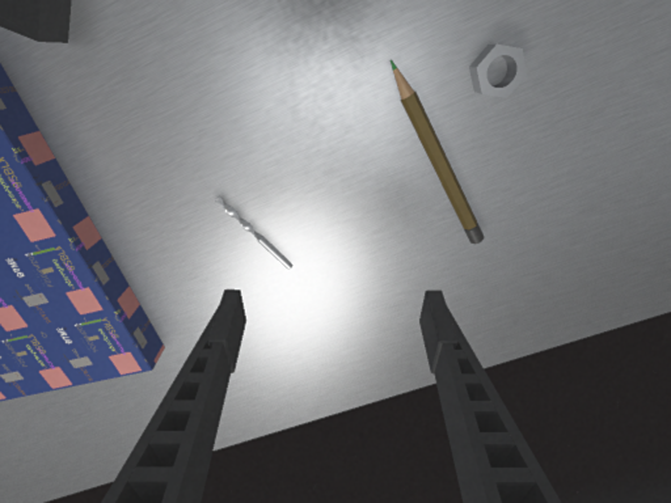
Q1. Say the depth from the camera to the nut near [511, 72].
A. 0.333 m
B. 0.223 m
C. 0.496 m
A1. B

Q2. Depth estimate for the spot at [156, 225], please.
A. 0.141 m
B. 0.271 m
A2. B

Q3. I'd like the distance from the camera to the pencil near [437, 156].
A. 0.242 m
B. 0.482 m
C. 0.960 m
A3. A

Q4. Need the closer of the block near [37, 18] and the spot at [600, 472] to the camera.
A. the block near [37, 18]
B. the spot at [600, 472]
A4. A

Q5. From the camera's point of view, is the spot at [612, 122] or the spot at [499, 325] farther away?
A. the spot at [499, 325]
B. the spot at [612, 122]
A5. A

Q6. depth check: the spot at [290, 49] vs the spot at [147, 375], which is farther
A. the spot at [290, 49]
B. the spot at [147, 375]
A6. B

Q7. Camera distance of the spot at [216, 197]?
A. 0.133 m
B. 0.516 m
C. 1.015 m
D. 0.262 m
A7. D

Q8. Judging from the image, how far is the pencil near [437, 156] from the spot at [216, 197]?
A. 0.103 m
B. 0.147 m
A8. B

